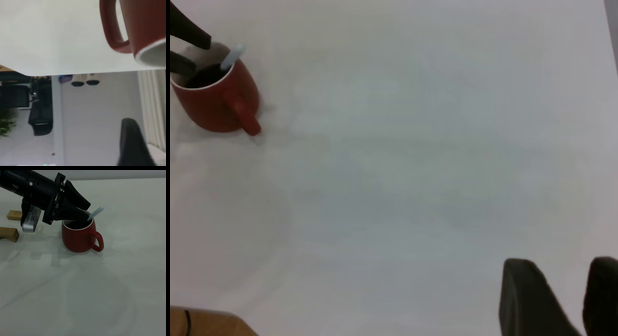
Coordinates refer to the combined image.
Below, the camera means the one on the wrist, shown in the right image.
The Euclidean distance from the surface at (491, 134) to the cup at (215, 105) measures 352 millimeters.
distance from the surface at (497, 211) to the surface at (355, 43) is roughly 332 millimeters
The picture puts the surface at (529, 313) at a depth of 93 millimeters.
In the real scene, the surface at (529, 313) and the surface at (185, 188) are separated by 519 millimeters, point to point.
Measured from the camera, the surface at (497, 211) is 512 millimeters away.
